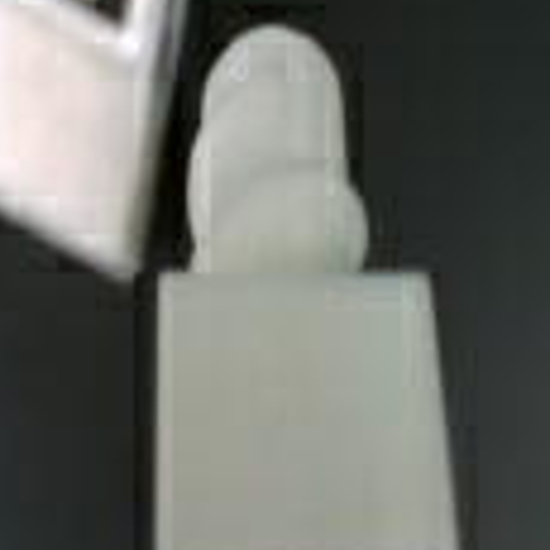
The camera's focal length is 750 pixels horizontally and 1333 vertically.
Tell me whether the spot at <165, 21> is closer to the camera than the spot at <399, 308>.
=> no
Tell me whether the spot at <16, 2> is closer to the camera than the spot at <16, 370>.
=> yes
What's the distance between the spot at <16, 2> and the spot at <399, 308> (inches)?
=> approximately 3.1 inches
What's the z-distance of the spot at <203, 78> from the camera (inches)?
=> approximately 6.3 inches
